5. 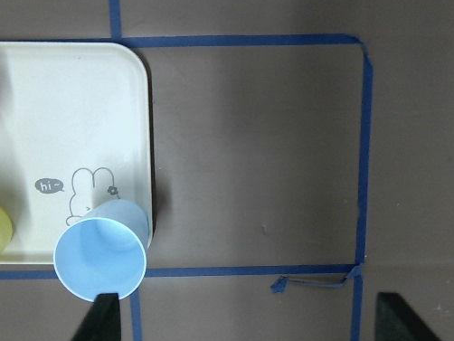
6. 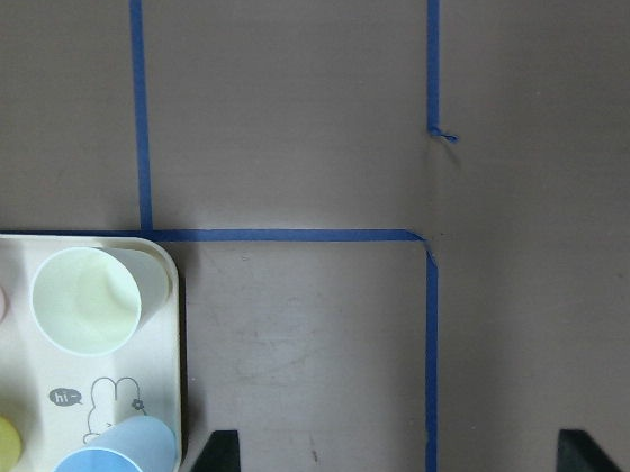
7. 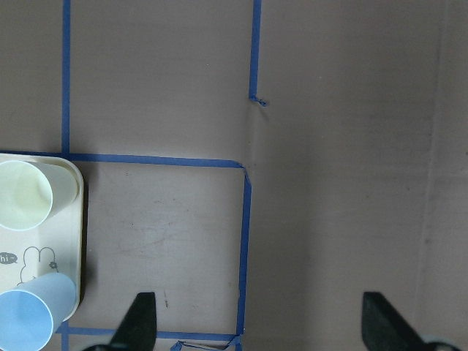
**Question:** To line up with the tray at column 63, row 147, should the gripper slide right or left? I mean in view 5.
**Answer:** Left

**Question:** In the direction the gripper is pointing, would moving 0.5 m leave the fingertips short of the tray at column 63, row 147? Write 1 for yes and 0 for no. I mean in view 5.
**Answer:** 0

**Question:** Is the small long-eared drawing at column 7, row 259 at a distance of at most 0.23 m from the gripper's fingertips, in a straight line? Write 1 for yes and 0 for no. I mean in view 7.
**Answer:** 0

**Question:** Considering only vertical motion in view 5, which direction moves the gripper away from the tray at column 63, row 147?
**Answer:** Down

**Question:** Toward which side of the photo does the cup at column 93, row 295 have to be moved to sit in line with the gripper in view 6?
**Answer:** Right

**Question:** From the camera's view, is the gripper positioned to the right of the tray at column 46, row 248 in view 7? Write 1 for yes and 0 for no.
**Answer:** 1

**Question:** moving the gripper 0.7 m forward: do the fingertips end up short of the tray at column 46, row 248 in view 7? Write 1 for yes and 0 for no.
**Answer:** 0

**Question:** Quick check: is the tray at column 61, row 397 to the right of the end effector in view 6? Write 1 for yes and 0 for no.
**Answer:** 0

